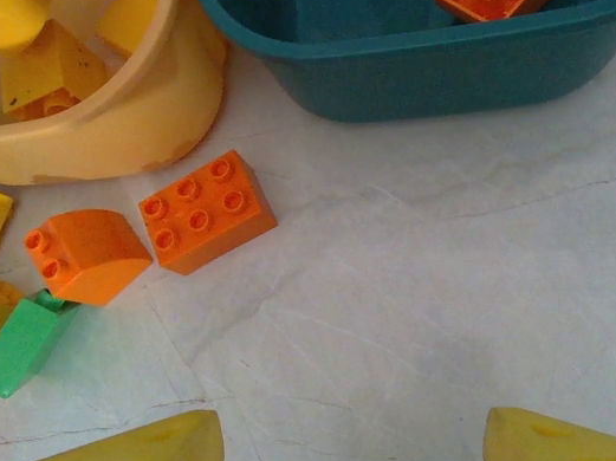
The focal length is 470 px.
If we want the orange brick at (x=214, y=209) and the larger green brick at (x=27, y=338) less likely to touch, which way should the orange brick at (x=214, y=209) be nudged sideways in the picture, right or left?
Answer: Right
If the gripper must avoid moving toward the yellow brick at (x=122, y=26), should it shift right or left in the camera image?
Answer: Right
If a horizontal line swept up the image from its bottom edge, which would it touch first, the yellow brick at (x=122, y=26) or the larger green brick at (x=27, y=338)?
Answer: The larger green brick
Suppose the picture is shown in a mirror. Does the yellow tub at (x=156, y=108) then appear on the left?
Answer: No
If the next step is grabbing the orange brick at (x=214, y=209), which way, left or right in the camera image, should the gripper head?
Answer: Left
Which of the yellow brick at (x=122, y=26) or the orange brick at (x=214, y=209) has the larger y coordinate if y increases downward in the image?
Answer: The orange brick
